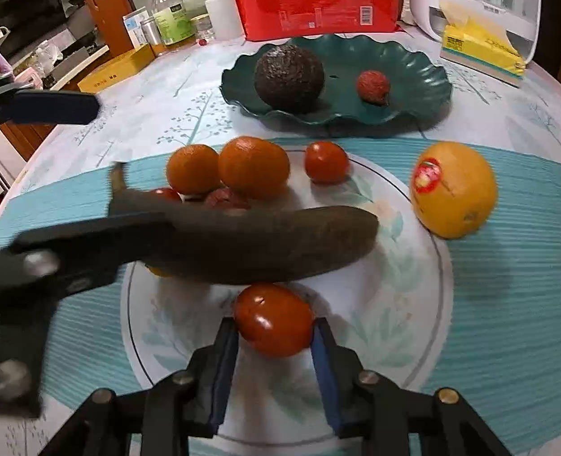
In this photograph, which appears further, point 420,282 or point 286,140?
point 286,140

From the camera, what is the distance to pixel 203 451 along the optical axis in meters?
0.097

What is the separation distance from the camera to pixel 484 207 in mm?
117

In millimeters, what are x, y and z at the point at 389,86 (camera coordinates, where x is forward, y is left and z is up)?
(212, -98, 130)

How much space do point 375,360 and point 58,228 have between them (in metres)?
0.135

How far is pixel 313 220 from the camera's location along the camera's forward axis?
12.4 cm

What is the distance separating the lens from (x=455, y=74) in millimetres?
272

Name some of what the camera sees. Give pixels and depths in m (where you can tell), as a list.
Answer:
- glazed green plate [416,79]: 0.243 m
- flat yellow box [116,67]: 0.456 m
- red package [320,1]
- green label [170,14]
- white squeeze bottle [224,12]
- yellow tissue pack [481,50]

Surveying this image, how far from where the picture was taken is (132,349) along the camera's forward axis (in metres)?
0.134

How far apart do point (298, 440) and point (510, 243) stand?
17.2 centimetres

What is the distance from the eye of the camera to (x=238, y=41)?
0.446 meters

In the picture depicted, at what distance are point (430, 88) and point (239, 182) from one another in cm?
22.0

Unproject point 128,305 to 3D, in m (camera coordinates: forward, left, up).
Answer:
(0.152, 0.098, -0.048)

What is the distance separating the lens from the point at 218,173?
6.51 inches

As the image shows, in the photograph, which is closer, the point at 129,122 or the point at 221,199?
the point at 221,199

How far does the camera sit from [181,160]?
171mm

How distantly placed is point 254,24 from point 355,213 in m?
0.440

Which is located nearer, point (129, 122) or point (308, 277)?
point (308, 277)
